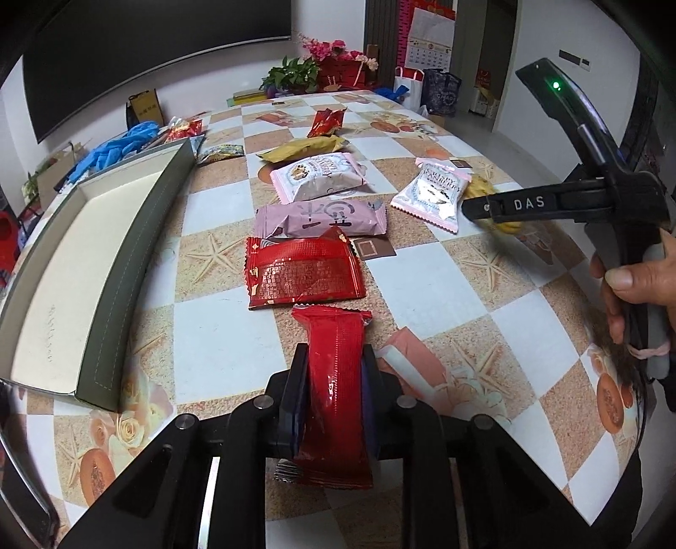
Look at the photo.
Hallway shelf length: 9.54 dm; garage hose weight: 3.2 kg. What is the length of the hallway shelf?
9.54 dm
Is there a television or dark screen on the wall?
Yes, a large dark screen is on the wall at the upper left.
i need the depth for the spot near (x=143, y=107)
85.0 cm
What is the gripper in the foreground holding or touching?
A red wrapped snack
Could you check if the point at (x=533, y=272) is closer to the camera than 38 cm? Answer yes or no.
Yes
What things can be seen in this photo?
There are wrapped snacks in several colours, an open box, a checked tablecloth, a dark wall screen, a plant with pink flowers, something blue that looks like a glove, a wall calendar, and a hand holding a black device marked DAS.
